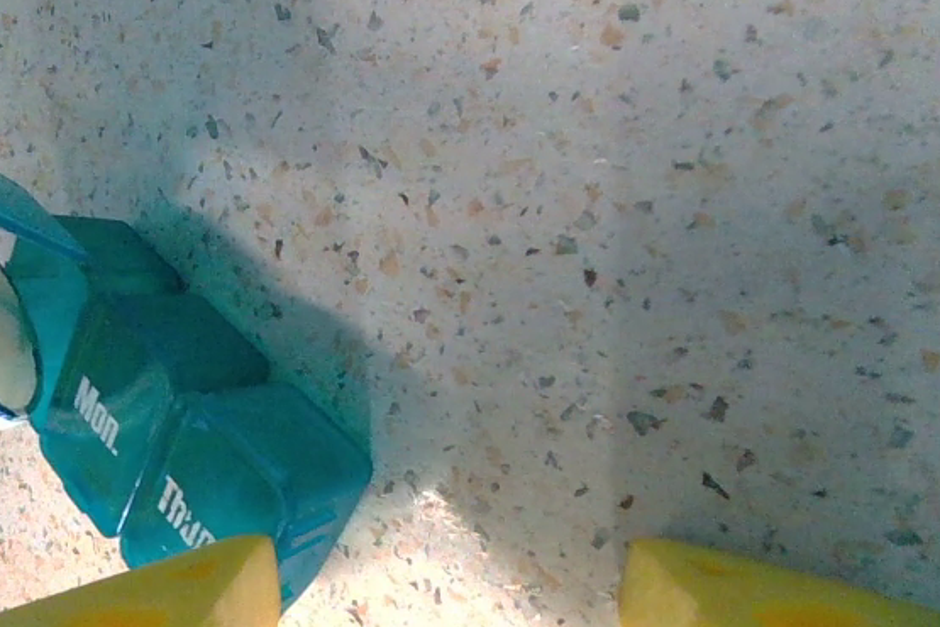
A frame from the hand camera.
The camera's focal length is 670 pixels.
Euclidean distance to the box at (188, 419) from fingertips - 2 in
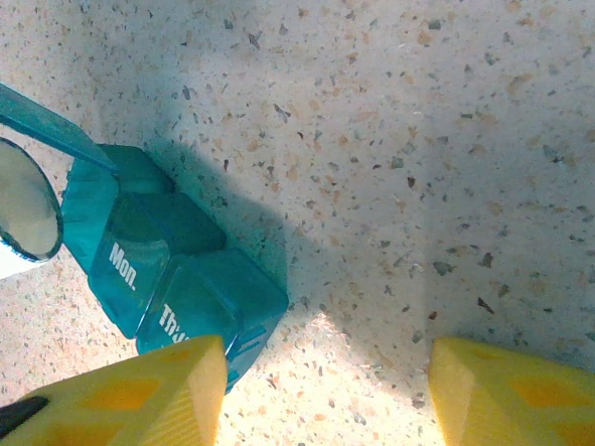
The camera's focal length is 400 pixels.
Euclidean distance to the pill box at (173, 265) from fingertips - 2 in
